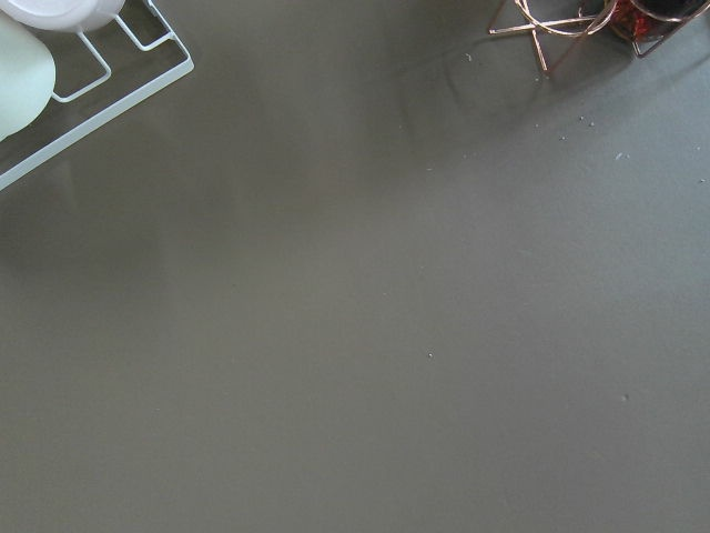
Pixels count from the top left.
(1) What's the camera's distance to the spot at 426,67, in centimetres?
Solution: Somewhere near 41.9 centimetres.
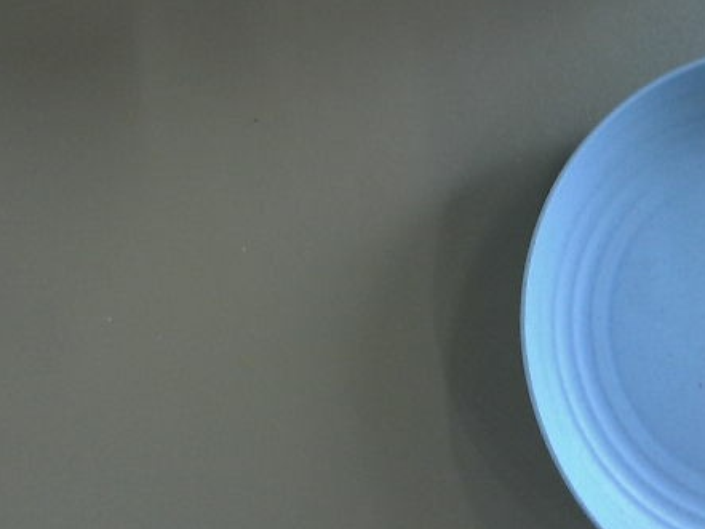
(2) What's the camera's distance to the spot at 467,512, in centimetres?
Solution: Somewhere near 30.5 centimetres.
